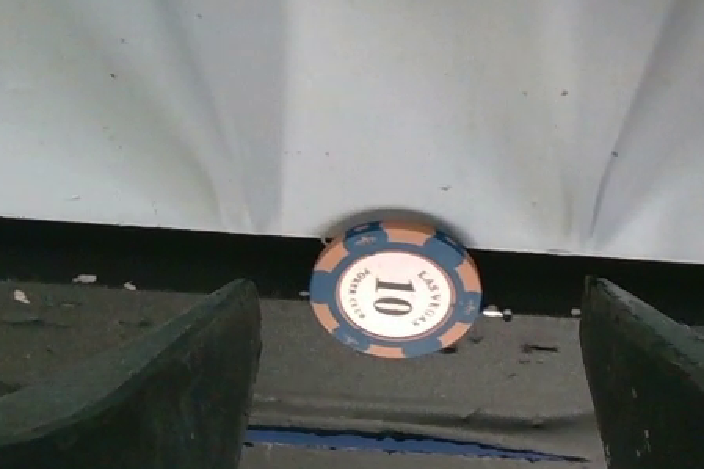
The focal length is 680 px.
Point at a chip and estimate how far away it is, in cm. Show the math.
Position in the image: (395, 283)
Edge pixels: (311, 290), (480, 290)
Apparent size = 480 - 311 = 169 px
Real size ≈ 4.0 cm
Depth = focal length * real size / apparent size = 680 * 4.0 / 169 = 16.1 cm
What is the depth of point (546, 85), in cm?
12.7
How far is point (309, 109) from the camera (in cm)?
13.2
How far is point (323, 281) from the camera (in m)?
0.157
